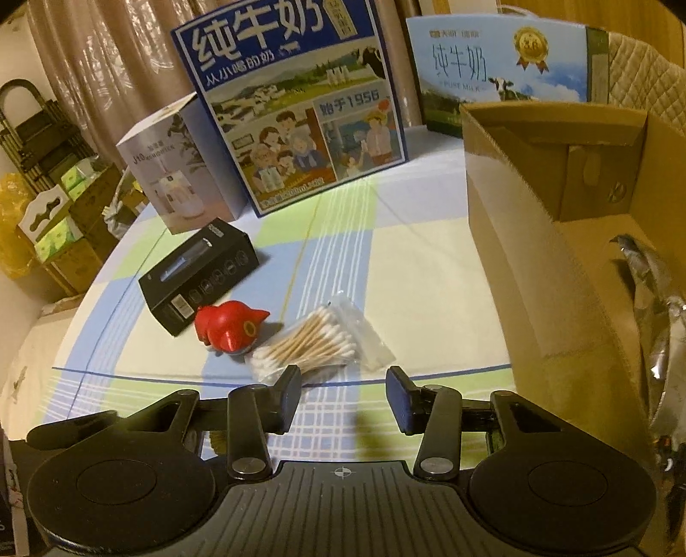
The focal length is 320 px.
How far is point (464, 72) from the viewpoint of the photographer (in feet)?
1.12

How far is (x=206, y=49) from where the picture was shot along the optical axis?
248mm

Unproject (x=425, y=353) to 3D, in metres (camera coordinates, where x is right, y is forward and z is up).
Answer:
(0.062, 0.231, -0.042)

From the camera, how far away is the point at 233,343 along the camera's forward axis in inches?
9.60

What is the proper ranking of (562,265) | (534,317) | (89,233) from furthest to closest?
(89,233) → (534,317) → (562,265)

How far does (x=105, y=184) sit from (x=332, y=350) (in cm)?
130.4

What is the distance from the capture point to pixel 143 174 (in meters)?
0.38

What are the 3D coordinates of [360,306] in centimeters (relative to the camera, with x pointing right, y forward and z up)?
(1.6, 27.5, -0.9)

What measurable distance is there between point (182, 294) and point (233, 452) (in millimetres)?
280

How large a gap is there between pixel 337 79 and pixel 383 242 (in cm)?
20.6

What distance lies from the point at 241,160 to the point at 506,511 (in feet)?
1.33

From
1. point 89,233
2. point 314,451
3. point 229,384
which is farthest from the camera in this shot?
point 89,233

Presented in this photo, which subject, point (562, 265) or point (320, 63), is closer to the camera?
point (562, 265)

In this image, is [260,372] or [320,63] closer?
[260,372]

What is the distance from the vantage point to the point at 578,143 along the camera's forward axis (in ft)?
0.67

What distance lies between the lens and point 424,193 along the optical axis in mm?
362

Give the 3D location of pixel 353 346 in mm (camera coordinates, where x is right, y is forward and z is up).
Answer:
(8, 237, -37)

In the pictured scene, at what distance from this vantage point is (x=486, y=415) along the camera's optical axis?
8.0 cm

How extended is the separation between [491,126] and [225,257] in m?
0.28

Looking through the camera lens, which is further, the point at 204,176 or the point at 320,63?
the point at 204,176

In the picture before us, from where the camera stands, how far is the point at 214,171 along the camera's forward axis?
37.8 centimetres

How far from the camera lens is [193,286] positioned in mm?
305

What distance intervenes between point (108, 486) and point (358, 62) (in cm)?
41.4
